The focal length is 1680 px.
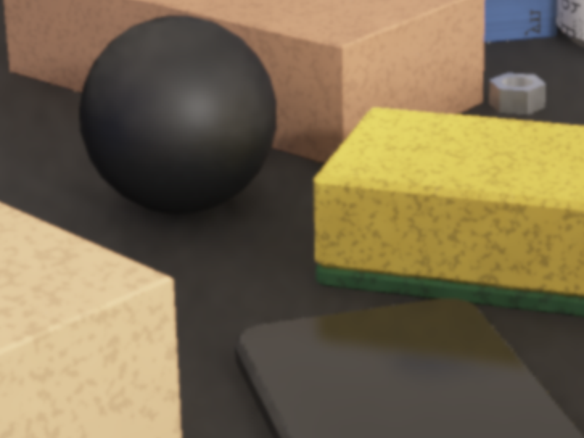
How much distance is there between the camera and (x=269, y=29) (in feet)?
1.998

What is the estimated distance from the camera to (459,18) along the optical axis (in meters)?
0.641

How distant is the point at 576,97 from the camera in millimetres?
673

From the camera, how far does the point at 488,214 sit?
49.3cm

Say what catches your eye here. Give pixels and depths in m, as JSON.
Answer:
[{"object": "sponge", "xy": [494, 213], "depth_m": 0.492}, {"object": "box", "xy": [277, 5], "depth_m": 0.635}, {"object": "nut", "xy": [517, 94], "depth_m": 0.653}]

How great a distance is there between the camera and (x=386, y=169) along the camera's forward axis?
0.510 meters

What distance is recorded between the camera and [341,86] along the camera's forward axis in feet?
1.950

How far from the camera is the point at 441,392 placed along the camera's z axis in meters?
0.443

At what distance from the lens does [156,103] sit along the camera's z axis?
1.753ft
